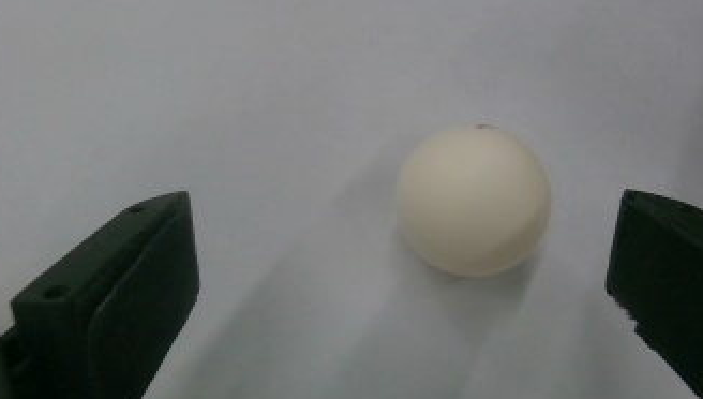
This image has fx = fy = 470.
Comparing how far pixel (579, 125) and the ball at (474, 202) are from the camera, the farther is pixel (579, 125).
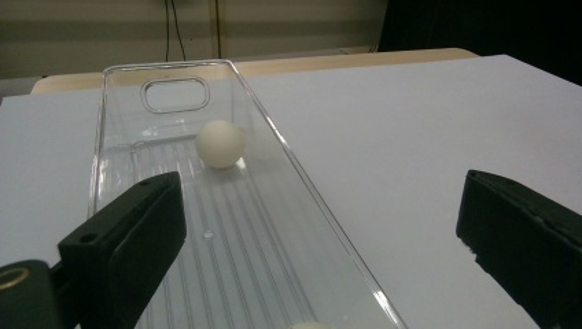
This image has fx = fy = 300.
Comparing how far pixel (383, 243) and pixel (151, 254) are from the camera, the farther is pixel (383, 243).
